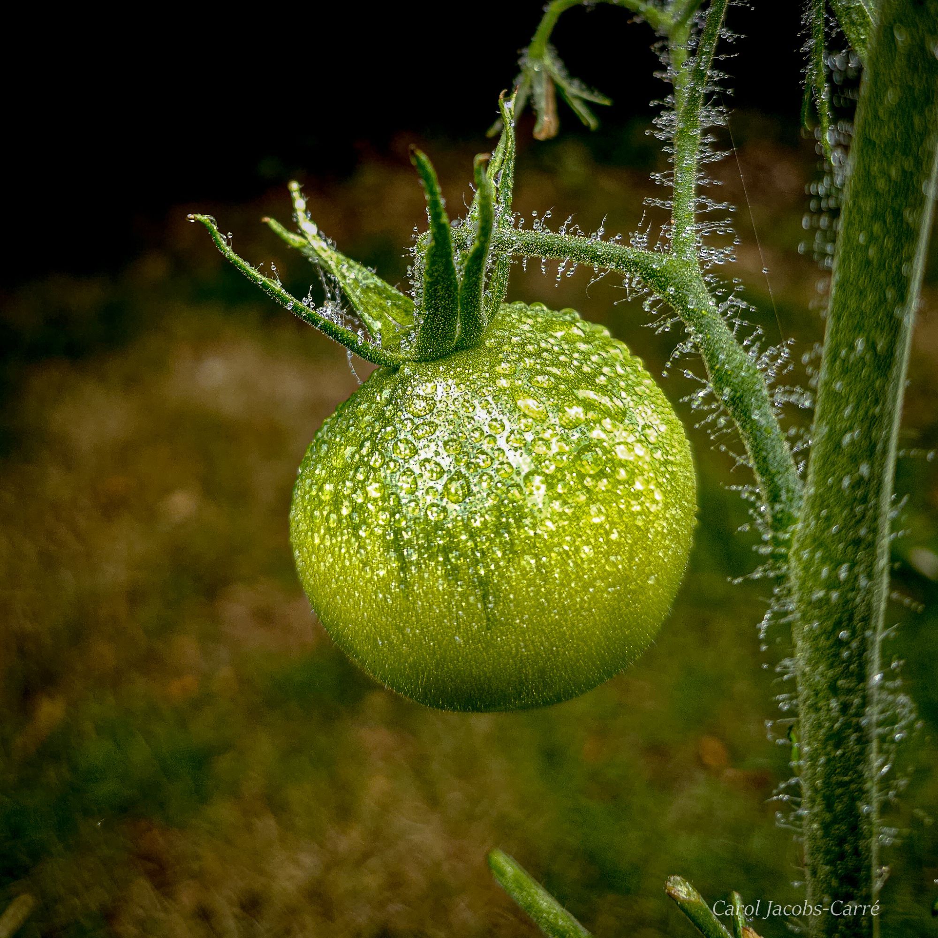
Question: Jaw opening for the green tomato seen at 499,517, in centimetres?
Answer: Probably around 2.8 centimetres.

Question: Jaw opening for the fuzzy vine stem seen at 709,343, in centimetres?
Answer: Probably around 0.3 centimetres.

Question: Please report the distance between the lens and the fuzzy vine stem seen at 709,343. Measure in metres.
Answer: The fuzzy vine stem seen at 709,343 sits about 0.082 metres away.

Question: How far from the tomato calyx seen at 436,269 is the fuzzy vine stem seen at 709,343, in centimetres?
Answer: Approximately 2.1 centimetres.

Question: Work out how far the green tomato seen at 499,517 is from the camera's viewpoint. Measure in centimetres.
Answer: Maybe 7.6 centimetres.

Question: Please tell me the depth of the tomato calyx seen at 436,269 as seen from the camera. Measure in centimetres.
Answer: Roughly 7.7 centimetres.

